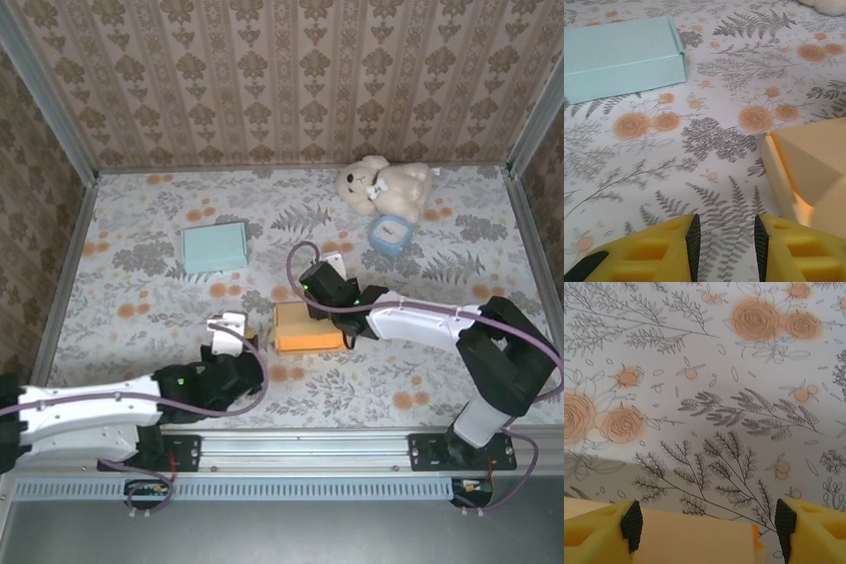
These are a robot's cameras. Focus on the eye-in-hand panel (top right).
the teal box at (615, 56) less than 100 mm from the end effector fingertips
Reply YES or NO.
NO.
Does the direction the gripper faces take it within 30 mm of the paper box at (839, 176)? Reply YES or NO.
NO.
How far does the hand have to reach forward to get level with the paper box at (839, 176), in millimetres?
37 mm.
